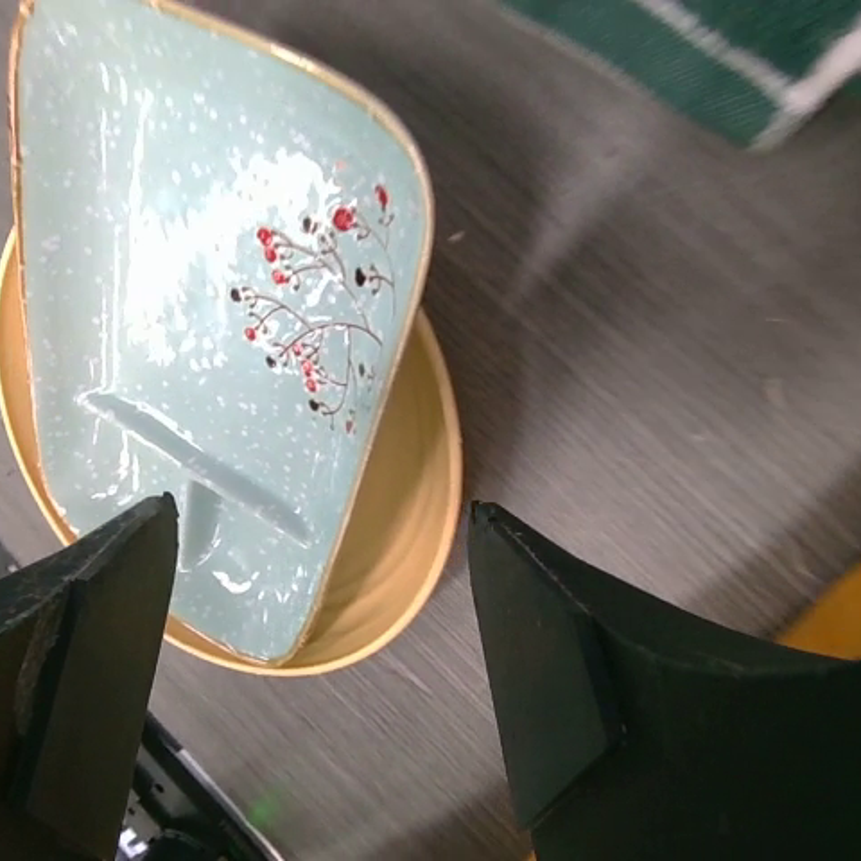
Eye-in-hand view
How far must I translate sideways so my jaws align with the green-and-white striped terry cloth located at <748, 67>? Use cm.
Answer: Roughly 9.1 centimeters right.
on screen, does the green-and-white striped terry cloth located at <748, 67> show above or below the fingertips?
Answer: The green-and-white striped terry cloth located at <748, 67> appears above the fingertips in the picture.
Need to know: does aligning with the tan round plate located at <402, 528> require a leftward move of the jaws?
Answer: nope
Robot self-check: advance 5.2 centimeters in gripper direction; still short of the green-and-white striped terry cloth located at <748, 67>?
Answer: yep
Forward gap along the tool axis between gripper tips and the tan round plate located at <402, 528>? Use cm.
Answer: About 4.4 centimeters along the axis.
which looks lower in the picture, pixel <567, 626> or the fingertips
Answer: In the picture, pixel <567, 626> appears lower than the fingertips.
